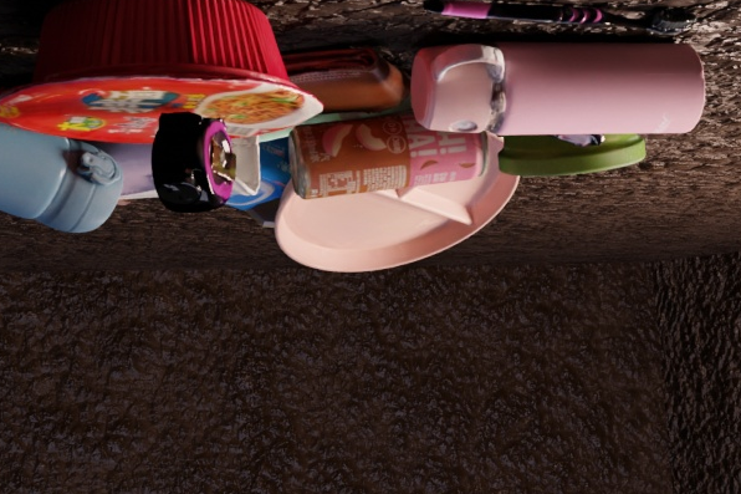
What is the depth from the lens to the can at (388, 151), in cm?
87.7
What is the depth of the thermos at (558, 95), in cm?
78.9
